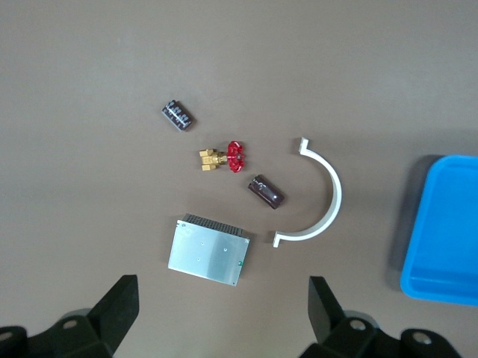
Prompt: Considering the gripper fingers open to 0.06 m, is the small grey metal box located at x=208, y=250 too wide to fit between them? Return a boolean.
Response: true

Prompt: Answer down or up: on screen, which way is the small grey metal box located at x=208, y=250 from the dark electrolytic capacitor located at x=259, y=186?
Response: down

